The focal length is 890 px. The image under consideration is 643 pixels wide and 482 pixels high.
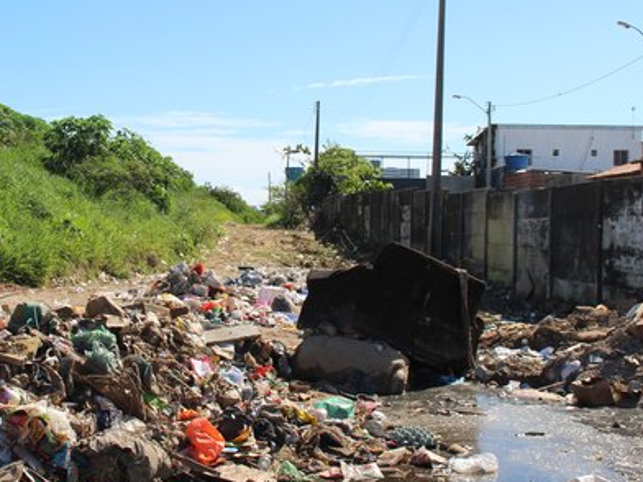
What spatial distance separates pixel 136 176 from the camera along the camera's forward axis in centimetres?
2698

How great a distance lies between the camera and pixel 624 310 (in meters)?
11.1

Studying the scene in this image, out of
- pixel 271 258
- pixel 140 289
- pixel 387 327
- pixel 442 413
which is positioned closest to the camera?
pixel 442 413

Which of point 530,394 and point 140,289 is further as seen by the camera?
point 140,289

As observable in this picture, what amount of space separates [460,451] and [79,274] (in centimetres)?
1067

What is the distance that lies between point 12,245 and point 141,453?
10.1m

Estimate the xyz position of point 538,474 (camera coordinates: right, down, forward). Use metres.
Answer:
(1.40, 1.51, 5.83)

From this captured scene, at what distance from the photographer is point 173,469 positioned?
544 centimetres

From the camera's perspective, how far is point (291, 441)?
619 centimetres

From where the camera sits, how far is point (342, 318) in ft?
30.6

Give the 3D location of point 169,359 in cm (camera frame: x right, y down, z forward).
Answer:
(-122, 96, 711)

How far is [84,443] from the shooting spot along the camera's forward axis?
5.28m

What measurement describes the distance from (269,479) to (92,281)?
36.3 feet

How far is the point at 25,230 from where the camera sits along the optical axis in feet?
51.9

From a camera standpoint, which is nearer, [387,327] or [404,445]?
[404,445]

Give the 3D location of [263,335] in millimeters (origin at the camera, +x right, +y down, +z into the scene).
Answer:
(-649, 1049, 9881)

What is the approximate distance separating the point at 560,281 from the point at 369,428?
23.5ft

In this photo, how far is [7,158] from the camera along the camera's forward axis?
2280 centimetres

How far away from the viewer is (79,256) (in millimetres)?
15931

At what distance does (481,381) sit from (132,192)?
18152 millimetres

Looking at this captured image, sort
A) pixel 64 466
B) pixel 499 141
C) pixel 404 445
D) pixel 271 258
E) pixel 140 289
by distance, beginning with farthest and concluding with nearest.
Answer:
pixel 499 141 → pixel 271 258 → pixel 140 289 → pixel 404 445 → pixel 64 466

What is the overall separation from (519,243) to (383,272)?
6.09 metres

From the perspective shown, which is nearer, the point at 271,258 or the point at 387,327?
the point at 387,327
